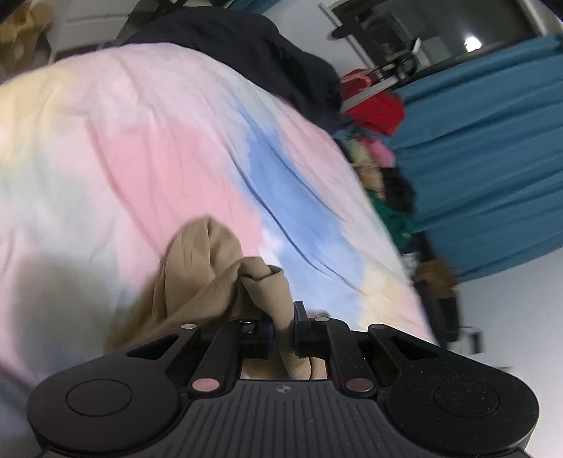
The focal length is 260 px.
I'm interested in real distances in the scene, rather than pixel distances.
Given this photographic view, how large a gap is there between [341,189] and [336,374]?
20.45 inches

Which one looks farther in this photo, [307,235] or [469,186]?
[469,186]

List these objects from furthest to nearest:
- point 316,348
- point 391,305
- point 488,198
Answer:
1. point 488,198
2. point 391,305
3. point 316,348

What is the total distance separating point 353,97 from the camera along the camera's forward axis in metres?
1.02

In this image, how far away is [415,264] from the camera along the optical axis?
149.0cm

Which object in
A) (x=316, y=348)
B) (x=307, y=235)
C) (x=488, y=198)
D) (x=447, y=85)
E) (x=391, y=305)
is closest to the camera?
(x=316, y=348)

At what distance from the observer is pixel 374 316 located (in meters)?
0.52

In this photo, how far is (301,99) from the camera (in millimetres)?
461

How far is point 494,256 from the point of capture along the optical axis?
5.331 ft

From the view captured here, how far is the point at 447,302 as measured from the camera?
164.4cm

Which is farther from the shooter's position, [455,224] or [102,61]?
[455,224]

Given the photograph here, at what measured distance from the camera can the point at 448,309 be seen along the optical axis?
1.63m

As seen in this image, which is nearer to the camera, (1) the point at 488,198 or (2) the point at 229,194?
(2) the point at 229,194

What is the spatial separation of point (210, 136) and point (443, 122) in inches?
59.52

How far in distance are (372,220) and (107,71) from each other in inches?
25.08

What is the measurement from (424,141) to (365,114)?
49.8 cm

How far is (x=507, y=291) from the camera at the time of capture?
149.8 cm

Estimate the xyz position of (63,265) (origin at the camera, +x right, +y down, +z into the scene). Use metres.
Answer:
(-0.150, 0.016, 0.132)

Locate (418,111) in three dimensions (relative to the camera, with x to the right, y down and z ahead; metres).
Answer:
(0.773, -0.753, 1.239)

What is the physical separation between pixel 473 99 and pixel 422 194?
29.14 inches

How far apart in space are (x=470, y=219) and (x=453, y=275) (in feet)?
1.39

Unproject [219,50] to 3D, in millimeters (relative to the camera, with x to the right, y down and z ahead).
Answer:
(-106, -311, 336)

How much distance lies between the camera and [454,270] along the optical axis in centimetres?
184.5
